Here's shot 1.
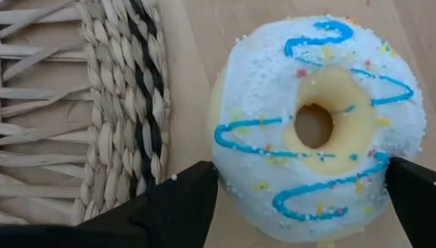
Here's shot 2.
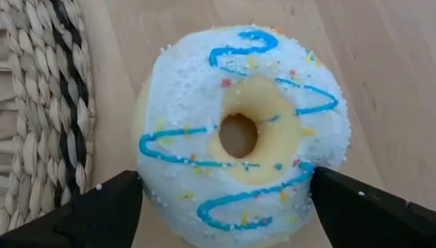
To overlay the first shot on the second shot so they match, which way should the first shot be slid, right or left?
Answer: left
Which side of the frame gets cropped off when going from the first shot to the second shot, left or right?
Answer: left
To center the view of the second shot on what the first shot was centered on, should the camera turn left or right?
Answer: left
